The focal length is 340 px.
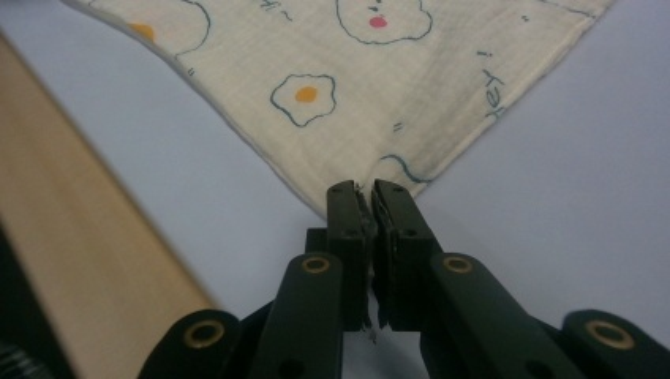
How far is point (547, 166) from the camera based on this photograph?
0.482ft

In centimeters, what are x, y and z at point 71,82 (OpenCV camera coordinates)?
(-13.8, -5.6, 17.9)

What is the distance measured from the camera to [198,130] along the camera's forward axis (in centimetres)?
16.2

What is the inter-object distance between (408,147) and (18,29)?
0.758 feet

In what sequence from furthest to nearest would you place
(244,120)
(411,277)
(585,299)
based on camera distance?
1. (244,120)
2. (585,299)
3. (411,277)

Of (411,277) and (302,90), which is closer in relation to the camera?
(411,277)

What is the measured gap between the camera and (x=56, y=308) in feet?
0.410

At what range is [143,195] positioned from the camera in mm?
146

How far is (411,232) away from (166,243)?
101 millimetres

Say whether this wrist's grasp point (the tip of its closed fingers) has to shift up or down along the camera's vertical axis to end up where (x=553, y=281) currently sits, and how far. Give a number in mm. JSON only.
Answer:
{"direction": "down", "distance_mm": 27}

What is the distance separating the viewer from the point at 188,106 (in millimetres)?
169

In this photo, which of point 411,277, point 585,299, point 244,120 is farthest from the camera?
point 244,120

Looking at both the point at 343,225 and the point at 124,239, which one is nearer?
the point at 343,225

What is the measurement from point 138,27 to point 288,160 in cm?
13.0

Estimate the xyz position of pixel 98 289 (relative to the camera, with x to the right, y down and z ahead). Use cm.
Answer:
(-8.8, 3.8, 12.7)

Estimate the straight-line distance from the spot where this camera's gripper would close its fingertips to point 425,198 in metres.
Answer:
0.036

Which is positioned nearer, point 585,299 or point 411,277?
point 411,277

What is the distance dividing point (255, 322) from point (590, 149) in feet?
0.522

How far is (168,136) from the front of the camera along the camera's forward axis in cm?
16.0

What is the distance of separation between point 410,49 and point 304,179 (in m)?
0.096

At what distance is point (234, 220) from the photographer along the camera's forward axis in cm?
13.9

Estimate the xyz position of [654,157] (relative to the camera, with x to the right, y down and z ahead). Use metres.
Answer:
(0.137, -0.014, 0.146)

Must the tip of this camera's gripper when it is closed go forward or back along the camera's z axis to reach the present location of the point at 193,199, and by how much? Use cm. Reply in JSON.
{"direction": "forward", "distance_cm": 3.1}

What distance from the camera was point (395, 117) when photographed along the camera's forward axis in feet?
0.535

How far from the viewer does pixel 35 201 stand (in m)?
0.147

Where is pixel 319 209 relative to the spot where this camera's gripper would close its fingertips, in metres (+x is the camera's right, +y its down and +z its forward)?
(-0.014, 0.001, 0.020)

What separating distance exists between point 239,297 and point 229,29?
0.149 meters
